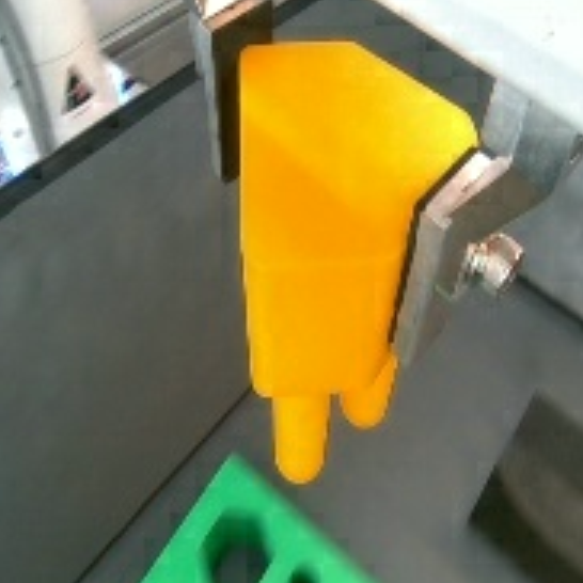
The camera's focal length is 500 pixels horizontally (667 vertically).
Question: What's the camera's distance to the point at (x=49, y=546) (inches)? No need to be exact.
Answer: It's roughly 15 in from the lens.

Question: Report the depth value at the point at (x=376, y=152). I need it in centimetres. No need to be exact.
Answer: It's 13 cm away.

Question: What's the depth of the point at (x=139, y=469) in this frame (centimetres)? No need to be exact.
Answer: Estimated at 42 cm.

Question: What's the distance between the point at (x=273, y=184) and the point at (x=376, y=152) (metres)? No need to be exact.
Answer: Just about 0.03 m.

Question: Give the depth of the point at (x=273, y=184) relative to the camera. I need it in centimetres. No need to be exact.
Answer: 13 cm, roughly.

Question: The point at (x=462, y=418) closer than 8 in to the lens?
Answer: no

